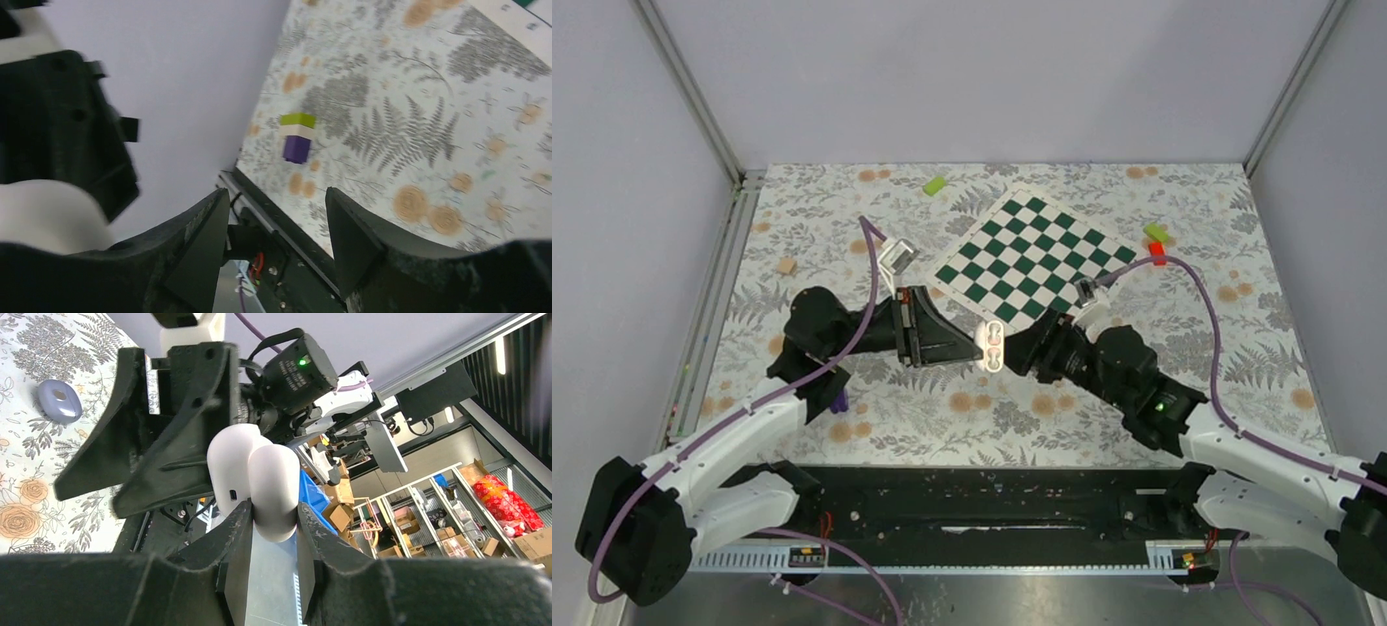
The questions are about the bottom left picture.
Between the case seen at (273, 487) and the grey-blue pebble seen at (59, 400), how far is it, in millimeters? Roughly 404 mm in a straight line.
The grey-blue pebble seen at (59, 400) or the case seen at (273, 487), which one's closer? It's the case.
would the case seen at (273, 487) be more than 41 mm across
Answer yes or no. No
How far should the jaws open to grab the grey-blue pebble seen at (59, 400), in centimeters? About 4.8 cm, judging by the image.
